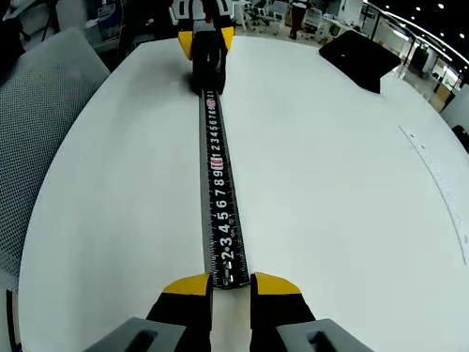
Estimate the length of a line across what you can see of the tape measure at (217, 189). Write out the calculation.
Physical size ≈ 2.5 cm
Edge pixels: (202, 192), (232, 187)
Apparent size = sqrt((232 - 202)^2 + (192 - 187)^2) = 30 px
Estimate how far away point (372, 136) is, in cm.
24.5
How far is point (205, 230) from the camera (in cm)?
14.9
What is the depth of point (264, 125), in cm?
22.9
